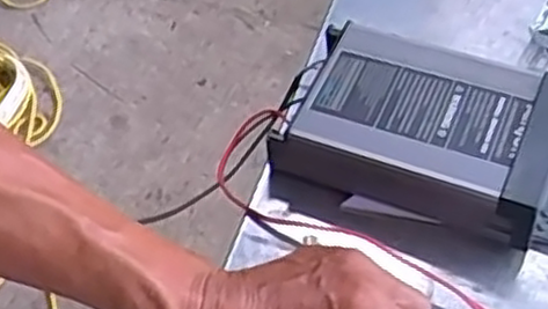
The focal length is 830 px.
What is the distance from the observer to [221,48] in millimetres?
1722

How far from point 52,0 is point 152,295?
143.5 cm

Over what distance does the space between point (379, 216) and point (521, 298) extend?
0.342ft

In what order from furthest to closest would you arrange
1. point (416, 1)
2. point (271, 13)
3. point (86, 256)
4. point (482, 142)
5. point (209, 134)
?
point (271, 13)
point (209, 134)
point (416, 1)
point (482, 142)
point (86, 256)

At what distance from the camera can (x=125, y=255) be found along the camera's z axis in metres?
0.394

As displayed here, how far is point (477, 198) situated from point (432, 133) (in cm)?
5.2

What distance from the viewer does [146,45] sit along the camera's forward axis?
5.475 feet

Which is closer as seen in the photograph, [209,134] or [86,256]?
[86,256]

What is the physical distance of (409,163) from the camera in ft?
1.628

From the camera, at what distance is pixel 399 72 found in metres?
0.545

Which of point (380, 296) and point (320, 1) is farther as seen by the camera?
point (320, 1)

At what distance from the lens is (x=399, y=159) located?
19.70 inches

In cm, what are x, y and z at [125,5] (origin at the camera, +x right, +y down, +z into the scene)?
(-31.2, -31.5, 176.3)

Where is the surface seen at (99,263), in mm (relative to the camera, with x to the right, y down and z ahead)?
(-81, 51, 390)

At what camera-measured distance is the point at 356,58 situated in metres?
0.553

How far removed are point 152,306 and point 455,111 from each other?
0.238 metres

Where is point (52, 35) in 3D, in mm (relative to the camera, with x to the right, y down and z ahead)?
(-440, -238, 1675)

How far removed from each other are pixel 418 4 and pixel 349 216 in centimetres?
20.2

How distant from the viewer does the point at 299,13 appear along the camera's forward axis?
5.680ft

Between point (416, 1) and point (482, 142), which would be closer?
point (482, 142)

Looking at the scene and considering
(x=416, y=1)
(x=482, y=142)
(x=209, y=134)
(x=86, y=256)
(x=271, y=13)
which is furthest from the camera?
(x=271, y=13)

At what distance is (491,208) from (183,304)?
0.649 ft

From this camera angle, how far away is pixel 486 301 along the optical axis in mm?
497
